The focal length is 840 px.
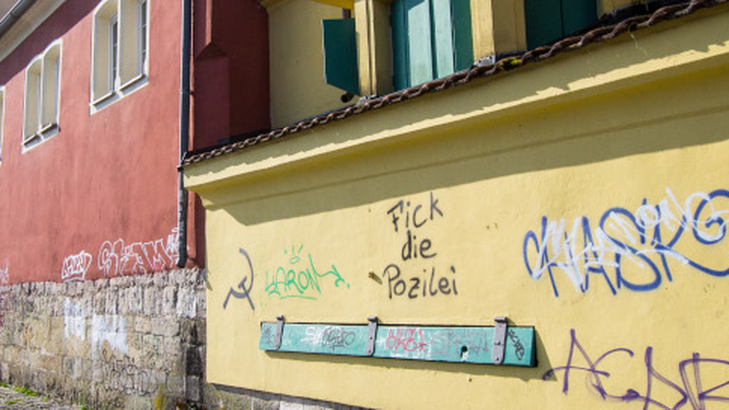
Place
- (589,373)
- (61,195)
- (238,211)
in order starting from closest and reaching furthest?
1. (589,373)
2. (238,211)
3. (61,195)

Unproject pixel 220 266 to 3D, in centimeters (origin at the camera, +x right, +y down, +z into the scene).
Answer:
(-135, 57, 777)

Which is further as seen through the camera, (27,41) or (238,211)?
(27,41)

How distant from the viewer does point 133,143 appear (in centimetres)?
947

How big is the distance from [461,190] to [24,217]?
9.46 meters

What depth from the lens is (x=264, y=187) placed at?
287 inches

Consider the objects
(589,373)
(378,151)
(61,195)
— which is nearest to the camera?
(589,373)

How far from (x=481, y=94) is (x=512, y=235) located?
0.87 meters

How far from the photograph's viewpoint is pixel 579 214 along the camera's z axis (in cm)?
486

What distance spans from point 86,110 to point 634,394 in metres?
8.42

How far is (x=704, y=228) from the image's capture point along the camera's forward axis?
4.34 meters

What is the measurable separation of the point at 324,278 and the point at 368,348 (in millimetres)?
776

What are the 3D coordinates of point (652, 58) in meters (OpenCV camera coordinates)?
(1.41, -0.73, 4.37)

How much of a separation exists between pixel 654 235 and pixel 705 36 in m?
1.02

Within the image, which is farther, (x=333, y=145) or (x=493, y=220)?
(x=333, y=145)

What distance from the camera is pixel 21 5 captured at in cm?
1260

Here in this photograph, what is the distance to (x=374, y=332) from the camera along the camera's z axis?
6.10m

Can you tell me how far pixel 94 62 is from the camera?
1069 cm

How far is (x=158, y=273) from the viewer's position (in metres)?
8.67

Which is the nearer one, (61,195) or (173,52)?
(173,52)

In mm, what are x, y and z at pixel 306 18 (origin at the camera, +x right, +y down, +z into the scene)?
(-602, -1908, 8577)

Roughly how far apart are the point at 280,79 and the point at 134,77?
2046mm

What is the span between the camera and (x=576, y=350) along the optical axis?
4.81m
